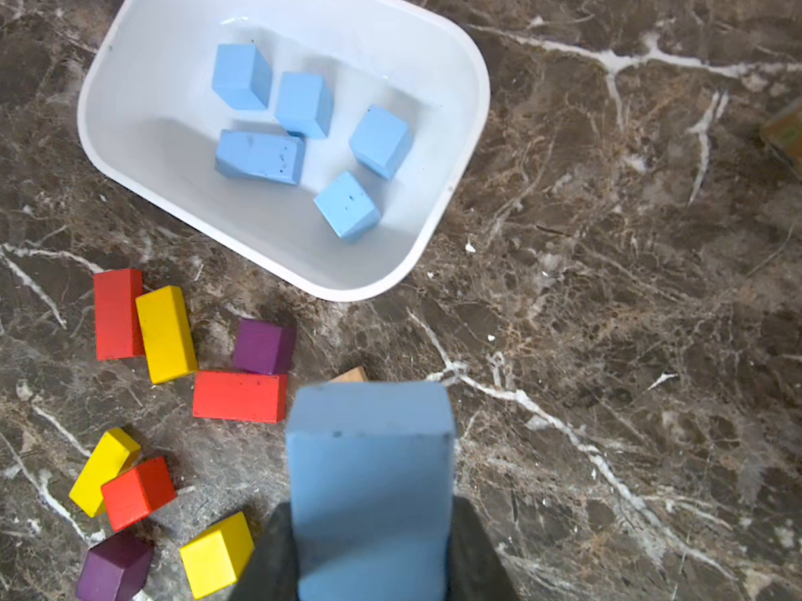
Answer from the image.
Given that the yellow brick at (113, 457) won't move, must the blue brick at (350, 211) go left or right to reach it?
Left.

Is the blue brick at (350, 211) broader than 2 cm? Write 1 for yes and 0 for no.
1

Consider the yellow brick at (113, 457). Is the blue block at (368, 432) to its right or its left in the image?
Right.

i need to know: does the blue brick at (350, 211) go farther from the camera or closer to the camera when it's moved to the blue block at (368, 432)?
Closer.

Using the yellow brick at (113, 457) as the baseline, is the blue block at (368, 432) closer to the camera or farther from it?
Closer.

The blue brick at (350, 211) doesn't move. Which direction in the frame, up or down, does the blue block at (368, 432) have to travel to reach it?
Up.

